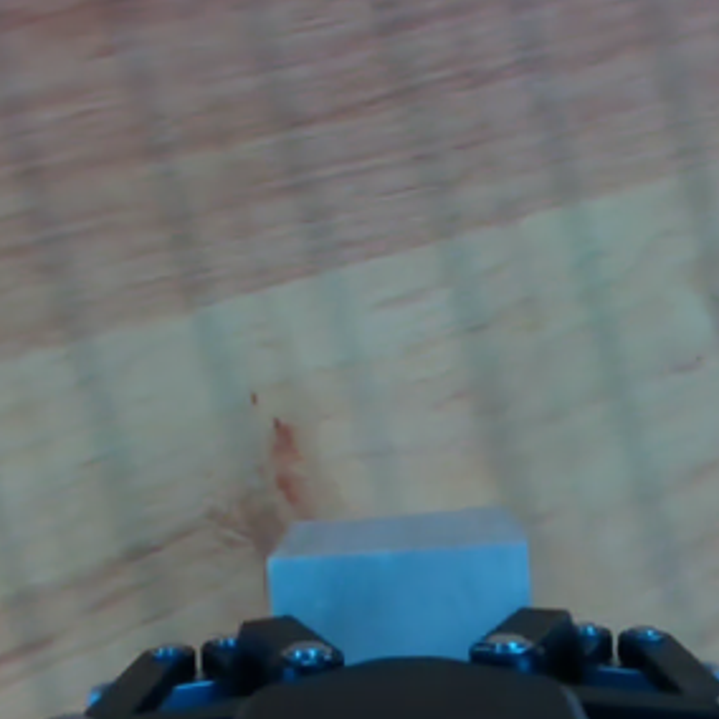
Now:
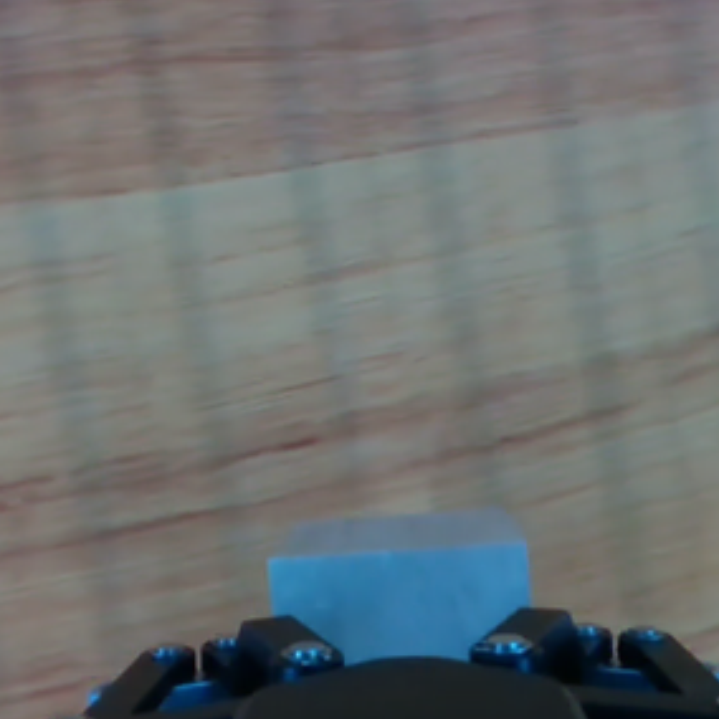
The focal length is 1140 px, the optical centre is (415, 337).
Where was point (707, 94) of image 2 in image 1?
[87, 330]
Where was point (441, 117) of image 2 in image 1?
out of view
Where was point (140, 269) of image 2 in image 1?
out of view
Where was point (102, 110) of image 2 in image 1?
out of view
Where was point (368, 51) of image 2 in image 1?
out of view
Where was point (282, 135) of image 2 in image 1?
out of view
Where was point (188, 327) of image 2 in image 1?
out of view
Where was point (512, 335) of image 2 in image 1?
out of view
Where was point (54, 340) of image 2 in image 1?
out of view
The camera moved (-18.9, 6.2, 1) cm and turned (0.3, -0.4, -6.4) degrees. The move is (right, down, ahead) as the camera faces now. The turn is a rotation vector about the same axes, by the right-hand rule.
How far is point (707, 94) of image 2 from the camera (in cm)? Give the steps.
Same point in image 1: (87, 330)
Lens distortion: small
Corrected for the turn = (87, 330) rotated by (-0.3, 0.4, 6.4) degrees = (98, 300)
Parallax in x = 98 - 707 = -609 px
Pixels from centre = 98 - 415 = -317 px
Depth = (focal length * move right - pixels from centre * move ahead) / parallax = (1140 * (-18.9) - (-317) * 1) / (-609) = (-21546 - (-317)) / (-609) = -21229 / (-609) = 34.9 cm
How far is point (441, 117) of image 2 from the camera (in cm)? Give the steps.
Same point in image 1: out of view, so can't triangulate
Depth by eye: about 34.8 cm
